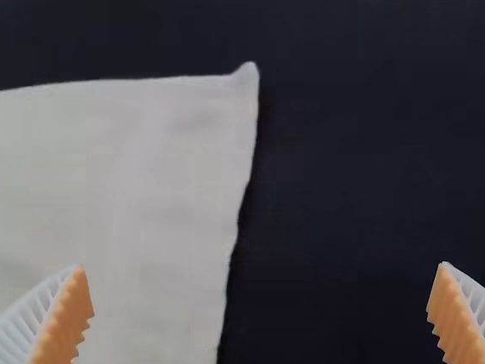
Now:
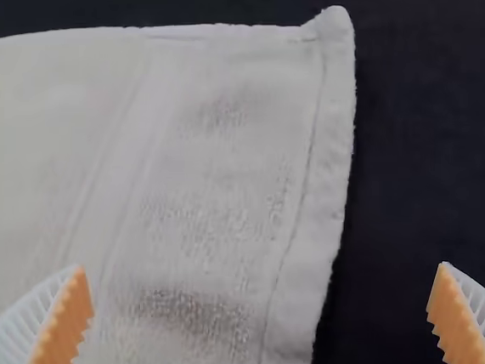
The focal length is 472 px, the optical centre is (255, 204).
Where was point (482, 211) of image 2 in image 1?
[328, 161]
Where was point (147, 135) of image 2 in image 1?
[145, 141]
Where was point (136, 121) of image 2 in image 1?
[138, 134]
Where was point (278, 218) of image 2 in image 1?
[217, 173]
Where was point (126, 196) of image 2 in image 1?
[137, 172]
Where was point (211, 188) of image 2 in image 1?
[183, 163]
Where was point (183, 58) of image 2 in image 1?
[162, 97]
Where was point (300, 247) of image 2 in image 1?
[229, 186]
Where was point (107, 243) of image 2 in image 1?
[129, 196]
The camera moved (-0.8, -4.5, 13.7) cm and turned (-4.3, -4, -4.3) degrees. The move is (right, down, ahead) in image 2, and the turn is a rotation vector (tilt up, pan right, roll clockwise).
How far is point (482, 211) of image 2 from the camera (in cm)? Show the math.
In image 1: (328, 161)
Lens distortion: too large to triangulate
Estimated depth: about 13.4 cm
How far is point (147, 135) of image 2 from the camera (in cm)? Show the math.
In image 1: (145, 141)
Lens distortion: small
Corrected for the turn = (145, 141) rotated by (4.3, 4, 4.3) degrees = (184, 99)
Shift in x = 184 - 147 = 37 px
Pixels from centre = 184 - 255 = -71 px
Depth = (focal length * move right - pixels from centre * move ahead) / shift = (472 * (-0.8) - (-71) * 13.7) / 37 = (-377.6 - (-972.7)) / 37 = 595.1 / 37 = 16.1 cm
